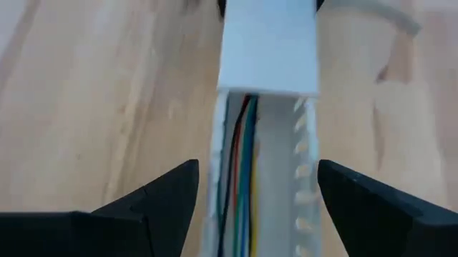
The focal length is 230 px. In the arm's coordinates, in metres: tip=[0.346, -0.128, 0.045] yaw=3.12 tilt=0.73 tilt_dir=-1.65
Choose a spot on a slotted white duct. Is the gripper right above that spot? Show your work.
Slotted white duct: pixel (266, 171)
Going straight down, the gripper lands at: (241, 187)
Error right in the image ~ 0.017 m
Error up in the image ~ 0.010 m
Image right, in the arm's axes = (cos(yaw), sin(yaw)) = (cos(3.12), sin(3.12)) = (-1.000, 0.022)
Image up, in the arm's axes = (-sin(yaw), cos(yaw)) = (-0.022, -1.000)
Move = error right * image right + error up * image up = 0.017 * (-1.000, 0.022) + 0.010 * (-0.022, -1.000) = (-0.017, -0.010) m
New position = tip + move = (0.346, -0.128) + (-0.017, -0.010) = (0.329, -0.138) m
Distance to move = sqrt((-0.017)**2 + (-0.010)**2) = 0.01972 m
Lined up (within 0.02 m)? 0.01972 < 0.02, so yes
